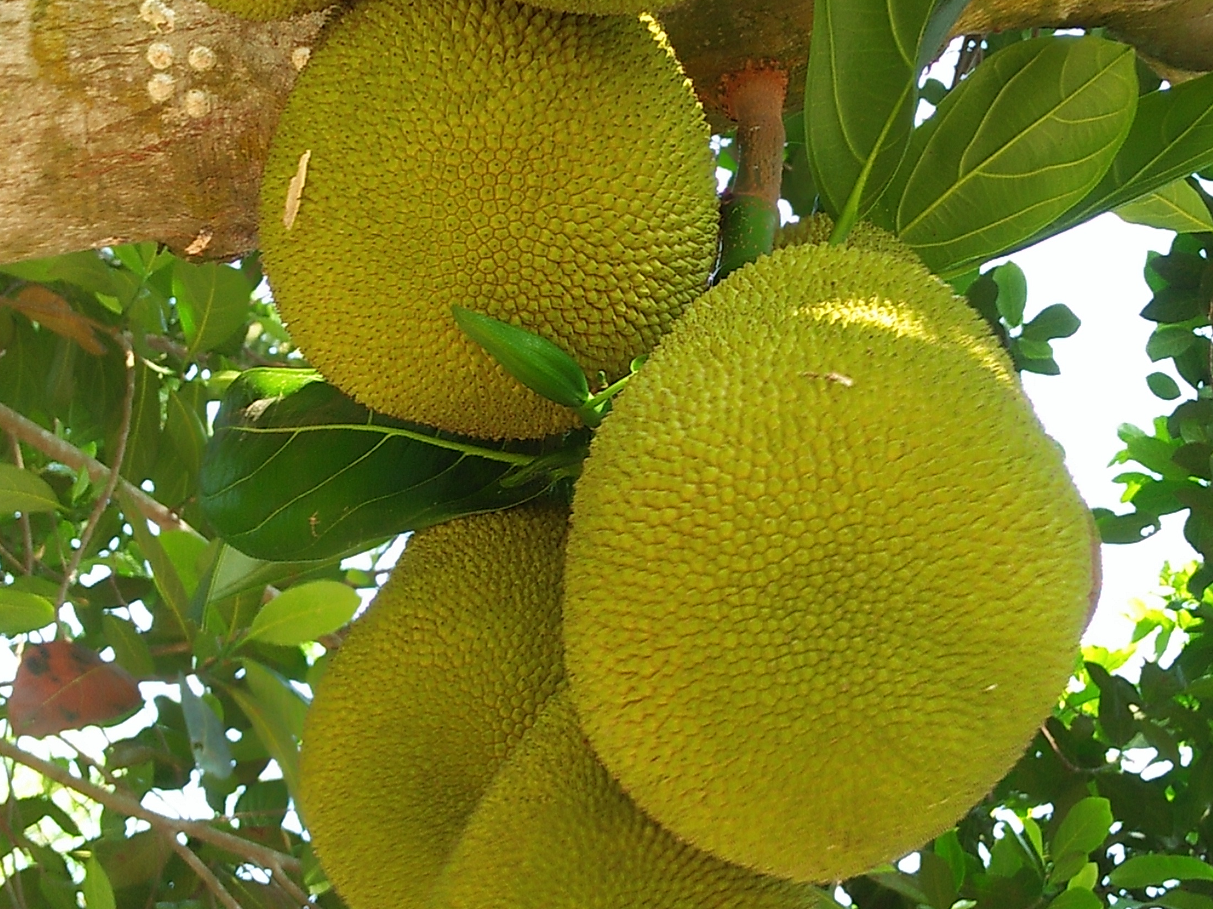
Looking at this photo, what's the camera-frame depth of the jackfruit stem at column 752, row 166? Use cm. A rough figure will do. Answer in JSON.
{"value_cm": 121}
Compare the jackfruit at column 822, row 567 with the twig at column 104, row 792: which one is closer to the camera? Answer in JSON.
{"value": "jackfruit"}
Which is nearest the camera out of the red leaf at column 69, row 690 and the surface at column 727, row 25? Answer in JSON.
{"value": "surface at column 727, row 25"}
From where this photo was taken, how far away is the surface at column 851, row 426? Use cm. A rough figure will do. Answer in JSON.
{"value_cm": 97}
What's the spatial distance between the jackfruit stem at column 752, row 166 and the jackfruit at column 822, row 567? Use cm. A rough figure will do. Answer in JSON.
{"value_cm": 31}
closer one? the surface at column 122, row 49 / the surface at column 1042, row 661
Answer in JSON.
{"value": "surface at column 1042, row 661"}
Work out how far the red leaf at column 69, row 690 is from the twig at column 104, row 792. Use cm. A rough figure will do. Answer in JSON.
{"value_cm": 12}
